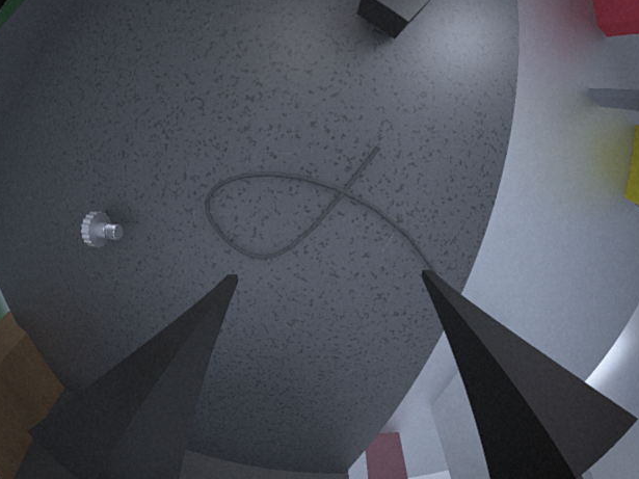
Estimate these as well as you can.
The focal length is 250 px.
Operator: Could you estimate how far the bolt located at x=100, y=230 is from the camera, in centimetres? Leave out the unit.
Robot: 19.0
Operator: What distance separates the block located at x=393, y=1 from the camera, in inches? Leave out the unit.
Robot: 4.3
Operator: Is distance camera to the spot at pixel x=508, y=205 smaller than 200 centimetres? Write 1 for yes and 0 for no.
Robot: 1
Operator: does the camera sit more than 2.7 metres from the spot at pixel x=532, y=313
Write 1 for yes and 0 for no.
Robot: 0
